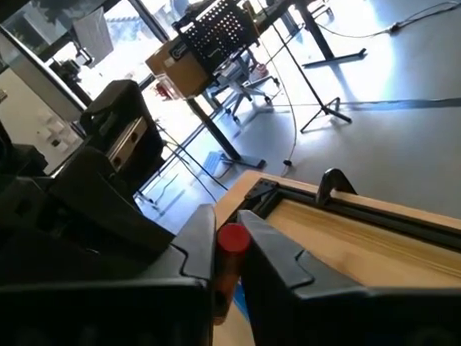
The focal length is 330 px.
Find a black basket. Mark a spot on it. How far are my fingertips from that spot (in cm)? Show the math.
Where the fingertips would meet: at (234, 222), depth ~ 10.9 cm
Black basket: at (220, 34), depth ~ 205.2 cm
Ahead = object depth - fingertip depth = 205.2 - 10.9 = 194.3 cm
Right of the fingertips ~ 10.3 cm
Down from the fingertips ~ -85.8 cm
Distance = sqrt(ahead**2 + right**2 + down**2) = sqrt(194.3**2 + 10.3**2 + (-85.8)**2) = 212.7 cm
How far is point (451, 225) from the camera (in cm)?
39.0
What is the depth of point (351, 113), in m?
2.303
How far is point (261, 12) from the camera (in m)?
2.323
